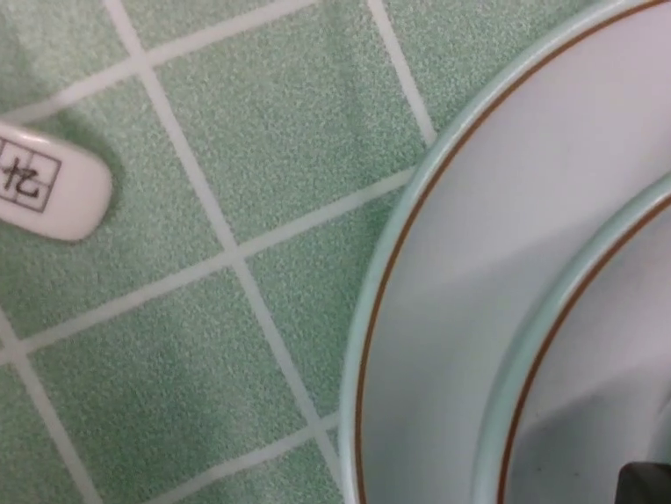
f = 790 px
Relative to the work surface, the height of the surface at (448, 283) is 16 mm.
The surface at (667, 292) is 18 mm above the work surface.
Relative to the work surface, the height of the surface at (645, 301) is 18 mm.
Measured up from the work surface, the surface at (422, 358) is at 16 mm.
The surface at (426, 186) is 17 mm above the work surface.
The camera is 162 mm above the work surface.
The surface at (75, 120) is 0 mm above the work surface.
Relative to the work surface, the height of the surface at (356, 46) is 0 mm.
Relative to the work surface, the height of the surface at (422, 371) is 17 mm.
